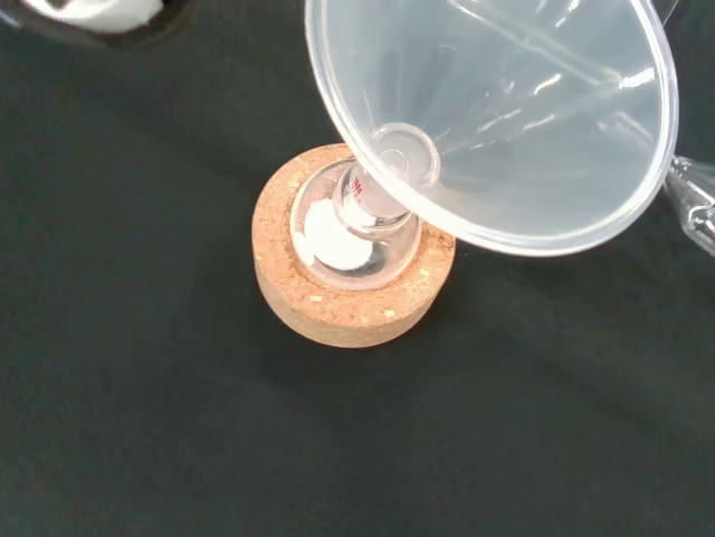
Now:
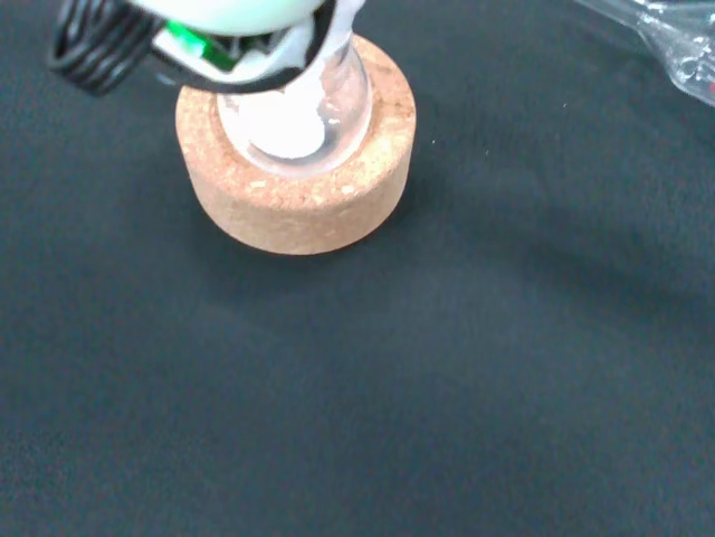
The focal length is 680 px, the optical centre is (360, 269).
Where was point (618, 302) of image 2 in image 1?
[600, 428]
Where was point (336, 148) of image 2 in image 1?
[384, 268]
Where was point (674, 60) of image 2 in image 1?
[687, 207]
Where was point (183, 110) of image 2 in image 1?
[260, 218]
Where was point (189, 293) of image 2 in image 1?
[244, 371]
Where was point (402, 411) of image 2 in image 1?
[408, 501]
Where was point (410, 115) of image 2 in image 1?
[450, 250]
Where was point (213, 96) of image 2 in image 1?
[287, 210]
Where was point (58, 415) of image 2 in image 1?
[130, 467]
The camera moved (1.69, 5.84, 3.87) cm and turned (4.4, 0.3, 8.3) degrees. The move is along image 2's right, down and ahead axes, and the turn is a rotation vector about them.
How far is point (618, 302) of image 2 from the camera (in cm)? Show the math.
Match in image 1: (600, 428)
Lens distortion: small
Corrected for the turn = (600, 428) rotated by (-4.4, -0.3, -8.3) degrees = (625, 447)
Shift in y = 447 − 302 = 145 px
Pixels from centre = 447 − 269 = 178 px
Depth = (focal length × move down − pixels from centre × move ahead) / shift = (680 × 5.84 − 178 × 3.87) / 145 = (3971.2 − 688.86) / 145 = 3282.34 / 145 = 22.6 cm
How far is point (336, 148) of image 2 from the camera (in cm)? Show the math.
Match in image 1: (384, 268)
Lens distortion: small
Corrected for the turn = (384, 268) rotated by (-4.4, -0.3, -8.3) degrees = (384, 317)
Shift in y = 317 − 148 = 169 px
Pixels from centre = 317 − 269 = 48 px
Depth = (focal length × move down − pixels from centre × move ahead) / shift = (680 × 5.84 − 48 × 3.87) / 169 = (3971.2 − 185.76) / 169 = 3785.44 / 169 = 22.4 cm
